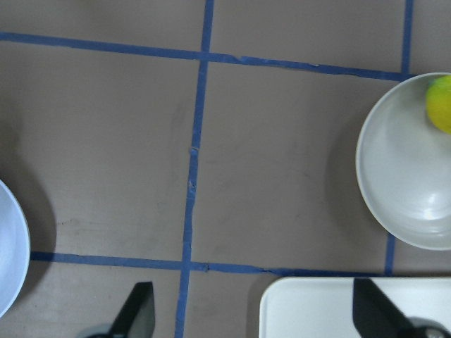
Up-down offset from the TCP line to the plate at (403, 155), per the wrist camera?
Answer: Up 5.4cm.
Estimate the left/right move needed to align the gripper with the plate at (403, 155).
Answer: Right 19.6cm.
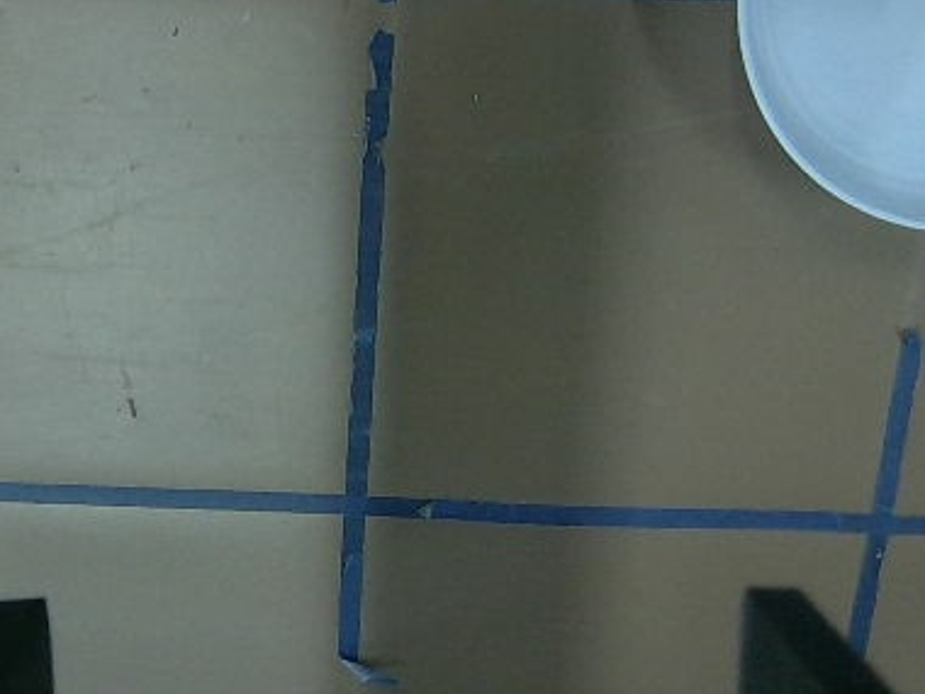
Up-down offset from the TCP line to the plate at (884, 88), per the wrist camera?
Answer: Up 7.7cm.
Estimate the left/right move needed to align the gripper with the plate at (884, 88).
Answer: Right 22.9cm.
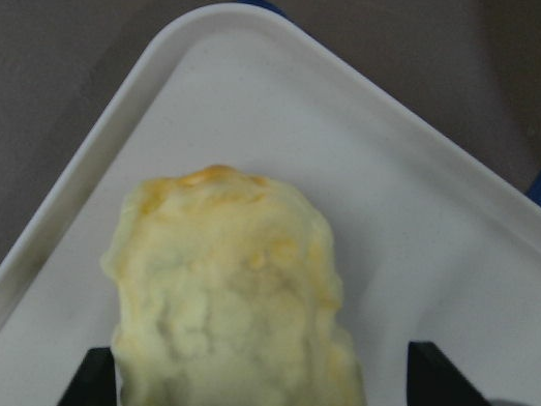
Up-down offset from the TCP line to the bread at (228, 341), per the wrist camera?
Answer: Up 1.9cm.
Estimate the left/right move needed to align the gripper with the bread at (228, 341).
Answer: Left 1.1cm.
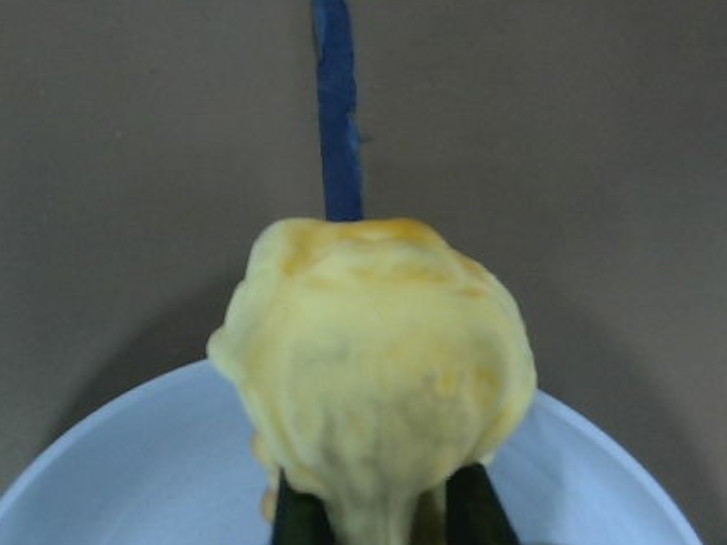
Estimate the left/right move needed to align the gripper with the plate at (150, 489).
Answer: Left 5.7cm.
